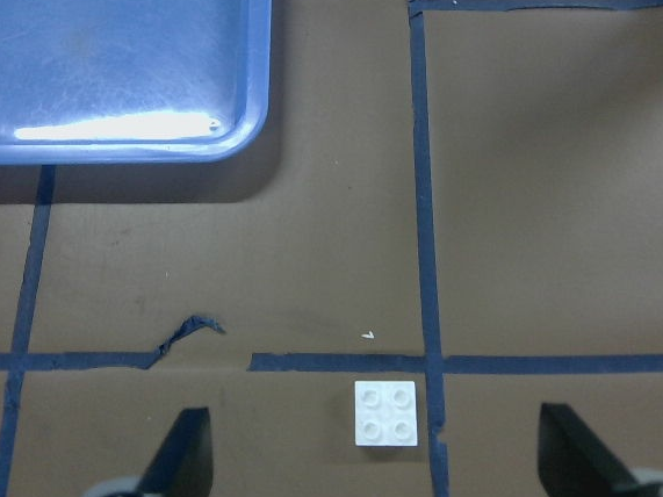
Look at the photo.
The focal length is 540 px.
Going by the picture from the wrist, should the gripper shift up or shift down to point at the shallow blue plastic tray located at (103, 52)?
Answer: up
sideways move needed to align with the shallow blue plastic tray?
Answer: 6.6 inches to the left
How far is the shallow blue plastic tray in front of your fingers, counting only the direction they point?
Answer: 8.9 inches
